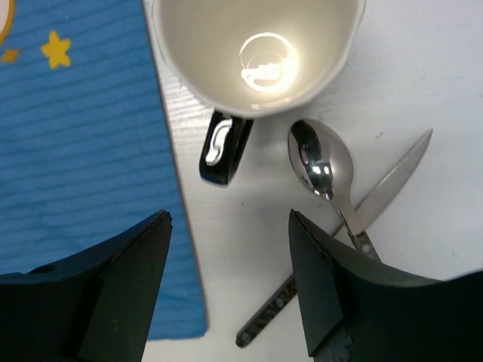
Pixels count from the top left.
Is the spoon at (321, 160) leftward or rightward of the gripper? right
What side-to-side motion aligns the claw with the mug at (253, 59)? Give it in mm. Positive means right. +14
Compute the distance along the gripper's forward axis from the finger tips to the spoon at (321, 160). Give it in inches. 3.0
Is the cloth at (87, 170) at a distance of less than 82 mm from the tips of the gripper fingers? Nope.
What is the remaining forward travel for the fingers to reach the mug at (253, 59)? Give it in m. 0.128
